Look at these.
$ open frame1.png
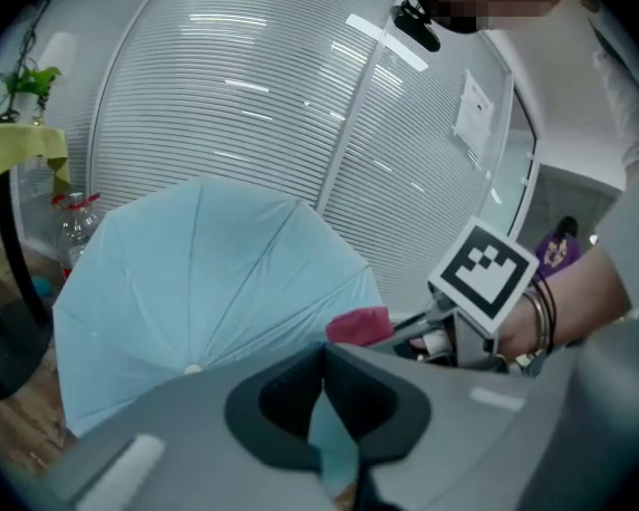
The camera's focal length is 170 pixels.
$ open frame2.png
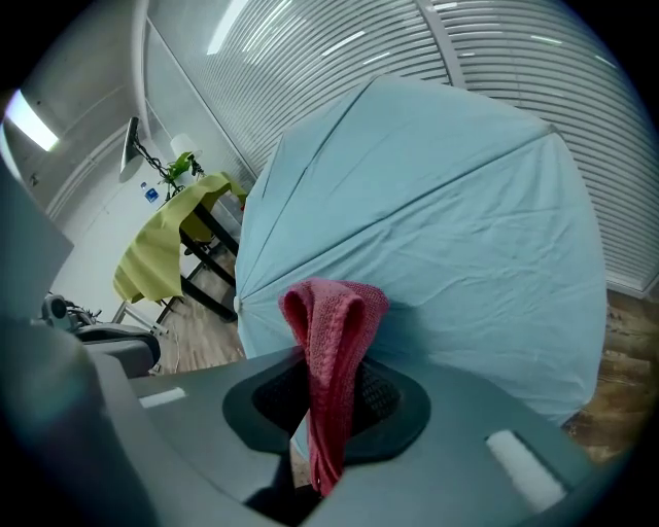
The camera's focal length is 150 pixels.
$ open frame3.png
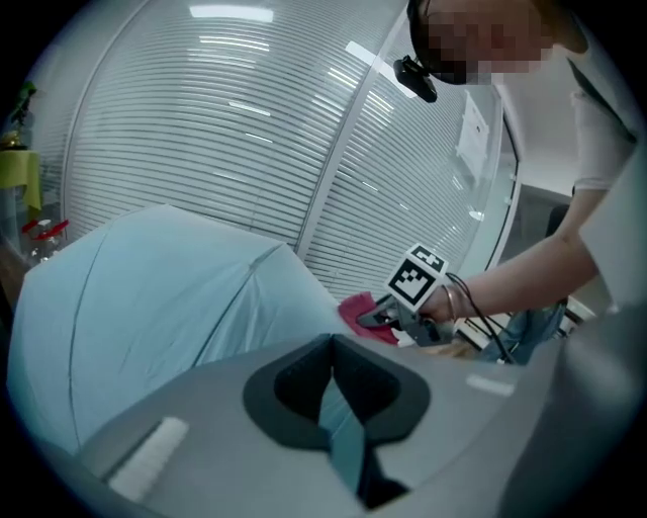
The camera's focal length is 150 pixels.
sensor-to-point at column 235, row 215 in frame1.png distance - 29.4 cm.
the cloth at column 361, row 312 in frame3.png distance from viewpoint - 30.3 cm.
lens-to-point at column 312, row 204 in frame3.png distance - 46.5 cm.
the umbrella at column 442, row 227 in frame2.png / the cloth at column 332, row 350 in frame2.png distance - 9.9 cm.
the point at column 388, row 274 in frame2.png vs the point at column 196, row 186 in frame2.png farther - The point at column 196, row 186 in frame2.png.
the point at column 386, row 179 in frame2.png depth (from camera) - 11.2 cm.
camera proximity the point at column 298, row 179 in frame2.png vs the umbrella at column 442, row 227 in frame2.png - The umbrella at column 442, row 227 in frame2.png.
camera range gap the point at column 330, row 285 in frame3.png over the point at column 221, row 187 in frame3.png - 25.7 cm.
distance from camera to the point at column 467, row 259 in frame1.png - 10.5 cm.
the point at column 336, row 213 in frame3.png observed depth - 52.9 cm.
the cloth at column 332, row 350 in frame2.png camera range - 6.7 cm.
